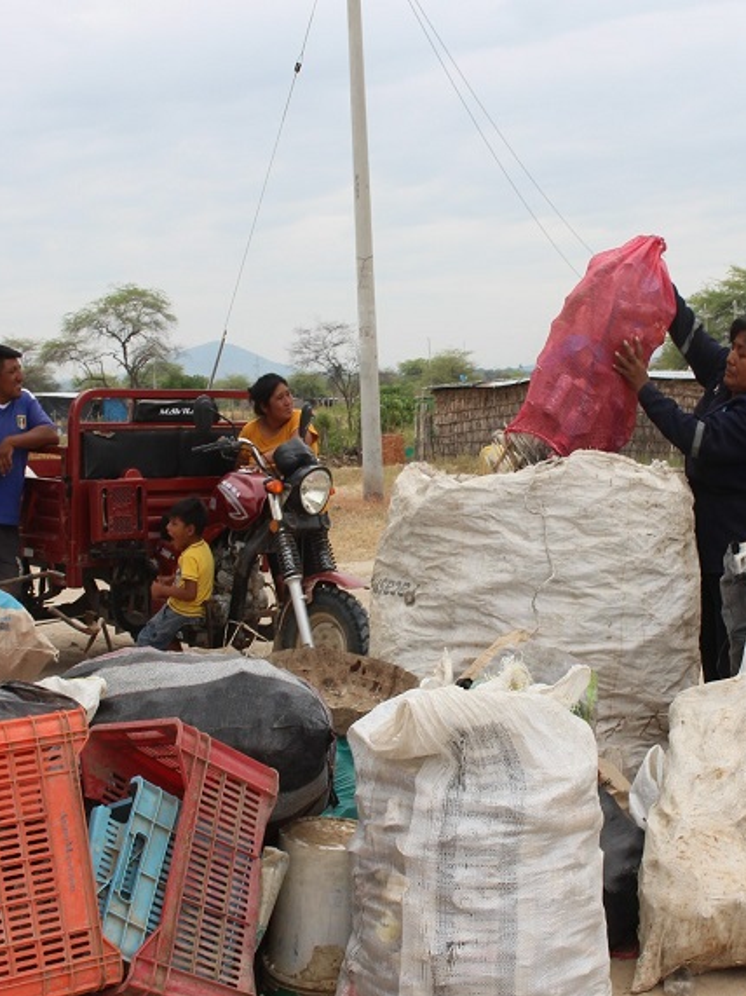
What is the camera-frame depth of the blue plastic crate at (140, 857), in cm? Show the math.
Edge pixels: (153, 783), (121, 954)
Actual size parallel to the image plane ≈ 37.0 cm
Size in the image = sqrt((153 - 121)^2 + (954 - 783)^2) = 174 px
Focal length ≈ 1290 px
Distance = focal length * actual size / size in the image = 1290 * 37.0 / 174 = 274.3 cm
